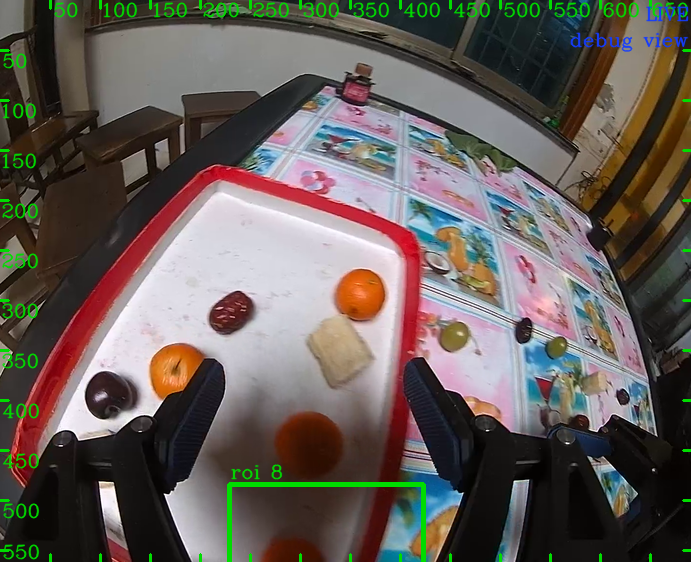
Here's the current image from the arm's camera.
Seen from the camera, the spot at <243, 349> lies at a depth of 18.4 centimetres.
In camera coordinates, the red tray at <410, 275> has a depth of 25.5 centimetres.
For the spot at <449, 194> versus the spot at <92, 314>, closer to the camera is the spot at <92, 314>.
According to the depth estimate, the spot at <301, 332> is 20.5 centimetres from the camera.
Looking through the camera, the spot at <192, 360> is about 14.0 centimetres away.
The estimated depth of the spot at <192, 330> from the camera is 17.9 centimetres.
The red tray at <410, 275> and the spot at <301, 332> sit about 10.6 centimetres from each other.
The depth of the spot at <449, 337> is 22.8 centimetres.
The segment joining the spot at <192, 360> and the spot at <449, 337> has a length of 18.5 centimetres.
